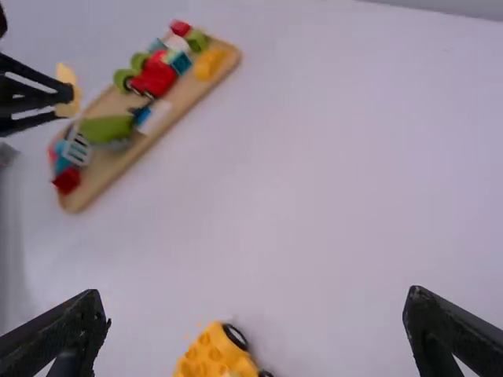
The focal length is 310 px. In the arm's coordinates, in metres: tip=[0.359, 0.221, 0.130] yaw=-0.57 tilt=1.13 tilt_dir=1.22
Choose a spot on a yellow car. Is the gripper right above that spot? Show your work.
Yellow car: pixel (218, 353)
Going straight down, the gripper lands at: (356, 366)
Offset right in the image: about -0.099 m
Offset up in the image: about 0.013 m
Image right, in the arm's axes = (cos(yaw), sin(yaw)) = (cos(-0.57), sin(-0.57)) = (0.842, -0.540)
Image up, in the arm's axes = (-sin(yaw), cos(yaw)) = (0.540, 0.842)
Move = offset right * image right + offset up * image up = -0.099 * (0.842, -0.540) + 0.013 * (0.540, 0.842) = (-0.076, 0.064) m
Target = tip + move = (0.359, 0.221) + (-0.076, 0.064) = (0.283, 0.285) m
Length of the move = sqrt((-0.076)^2 + 0.064^2) = 0.099 m
Lined up (within 0.02 m)? 0.099 >= 0.02, so no
